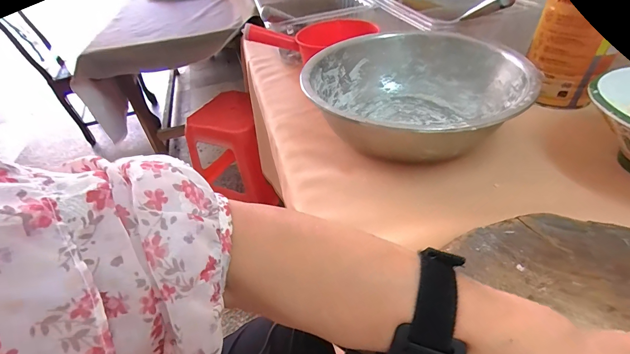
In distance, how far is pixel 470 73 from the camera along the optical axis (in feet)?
1.938

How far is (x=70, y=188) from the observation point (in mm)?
140

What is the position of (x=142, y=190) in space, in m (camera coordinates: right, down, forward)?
(-0.082, 0.006, 0.149)

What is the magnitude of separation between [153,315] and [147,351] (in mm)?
24

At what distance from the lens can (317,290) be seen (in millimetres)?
167

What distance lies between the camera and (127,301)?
135 mm

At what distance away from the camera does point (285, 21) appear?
69.0cm

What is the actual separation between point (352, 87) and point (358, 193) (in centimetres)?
27.9

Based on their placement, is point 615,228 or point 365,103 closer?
point 615,228

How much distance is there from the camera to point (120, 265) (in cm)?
13.1

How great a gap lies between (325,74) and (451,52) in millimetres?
239

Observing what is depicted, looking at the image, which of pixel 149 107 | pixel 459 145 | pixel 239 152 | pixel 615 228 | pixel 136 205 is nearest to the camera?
pixel 136 205

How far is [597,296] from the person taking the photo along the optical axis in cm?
26.7

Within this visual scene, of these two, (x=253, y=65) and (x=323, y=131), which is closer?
(x=323, y=131)

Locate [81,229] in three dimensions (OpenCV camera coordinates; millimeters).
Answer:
(-99, 22, 133)

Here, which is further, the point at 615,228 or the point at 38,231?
the point at 615,228

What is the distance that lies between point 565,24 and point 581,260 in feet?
1.341

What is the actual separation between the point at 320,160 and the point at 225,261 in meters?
0.347

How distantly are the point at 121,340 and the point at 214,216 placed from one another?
6.7 centimetres

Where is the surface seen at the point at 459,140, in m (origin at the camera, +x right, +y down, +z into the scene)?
(0.185, -0.047, 0.401)

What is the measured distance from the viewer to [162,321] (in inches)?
5.98

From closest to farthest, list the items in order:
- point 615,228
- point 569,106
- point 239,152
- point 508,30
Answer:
point 615,228 < point 569,106 < point 508,30 < point 239,152

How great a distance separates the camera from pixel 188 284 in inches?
5.47
